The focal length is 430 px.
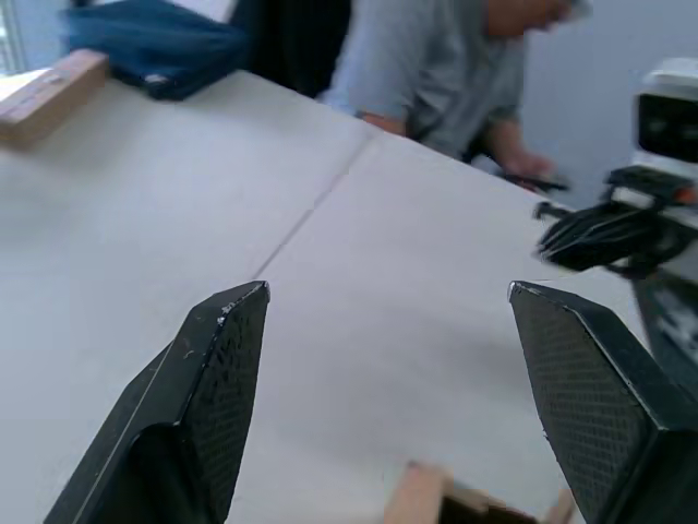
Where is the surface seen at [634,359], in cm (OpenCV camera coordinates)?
(4.2, 1.5, 6.4)

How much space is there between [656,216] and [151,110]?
0.52 metres

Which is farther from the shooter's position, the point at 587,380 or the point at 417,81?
the point at 417,81

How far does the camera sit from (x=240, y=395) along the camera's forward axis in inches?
2.94

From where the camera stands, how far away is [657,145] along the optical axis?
0.25 meters

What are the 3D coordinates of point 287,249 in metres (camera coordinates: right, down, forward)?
(-0.058, -0.012, 0.400)

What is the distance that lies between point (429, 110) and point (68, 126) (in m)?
0.62

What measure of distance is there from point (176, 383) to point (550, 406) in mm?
67

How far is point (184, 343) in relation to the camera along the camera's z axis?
68mm

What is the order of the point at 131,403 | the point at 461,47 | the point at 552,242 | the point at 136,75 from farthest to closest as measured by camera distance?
the point at 461,47
the point at 136,75
the point at 552,242
the point at 131,403

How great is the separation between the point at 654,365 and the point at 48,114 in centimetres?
52.8

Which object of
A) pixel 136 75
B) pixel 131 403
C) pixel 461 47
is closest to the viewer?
pixel 131 403

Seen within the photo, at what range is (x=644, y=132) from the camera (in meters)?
0.25

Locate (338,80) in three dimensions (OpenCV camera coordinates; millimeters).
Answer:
(-22, -345, 814)

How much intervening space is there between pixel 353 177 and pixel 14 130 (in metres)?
0.34

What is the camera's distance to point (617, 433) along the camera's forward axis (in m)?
0.06

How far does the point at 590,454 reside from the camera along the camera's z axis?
0.07 m

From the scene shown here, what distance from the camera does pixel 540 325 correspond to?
8.8 cm

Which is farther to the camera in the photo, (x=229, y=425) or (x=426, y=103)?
(x=426, y=103)

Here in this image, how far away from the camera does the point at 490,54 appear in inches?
33.56

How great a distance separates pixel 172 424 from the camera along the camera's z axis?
0.06 metres

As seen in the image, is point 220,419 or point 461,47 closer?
point 220,419

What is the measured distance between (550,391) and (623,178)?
211 mm
